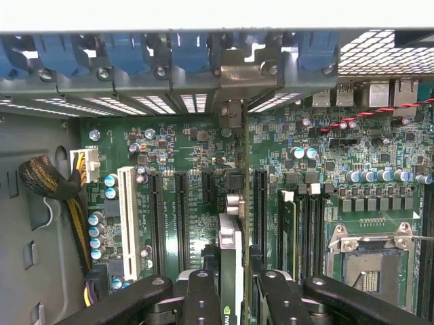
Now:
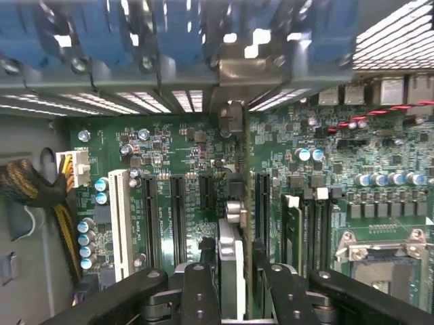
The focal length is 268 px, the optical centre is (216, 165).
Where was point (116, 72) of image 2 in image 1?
[135, 79]
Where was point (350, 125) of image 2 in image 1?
[341, 125]
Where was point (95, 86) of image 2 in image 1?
[116, 91]
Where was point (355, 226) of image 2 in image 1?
[347, 219]
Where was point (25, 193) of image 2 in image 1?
[47, 186]
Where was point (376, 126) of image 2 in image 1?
[365, 126]
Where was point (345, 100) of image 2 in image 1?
[337, 102]
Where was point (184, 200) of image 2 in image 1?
[187, 195]
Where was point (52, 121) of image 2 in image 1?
[65, 121]
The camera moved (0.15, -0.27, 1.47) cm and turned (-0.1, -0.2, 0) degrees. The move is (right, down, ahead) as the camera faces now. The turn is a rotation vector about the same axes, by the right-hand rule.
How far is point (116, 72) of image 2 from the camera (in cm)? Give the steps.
In image 1: (135, 79)
Lens distortion: small
Without the rotation = (135, 79) rotated by (0.1, 0.2, 0) degrees = (136, 79)
Parallax in x = 136 - 116 = 20 px
Pixels from centre = 136 - 216 = -80 px
Depth = (focal length × move right - pixels from centre × move ahead) / parallax = (268 × 0.15 - (-80) × 1.47) / 20 = (40.2 - (-117.6)) / 20 = 157.8 / 20 = 7.9 cm
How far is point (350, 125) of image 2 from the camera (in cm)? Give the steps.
In image 1: (341, 125)
Lens distortion: small
Without the rotation = (341, 125) rotated by (0.1, 0.2, 0) degrees = (342, 124)
Parallax in x = 342 - 350 = -8 px, too small to triangulate
Estimated depth ≈ 18.6 cm
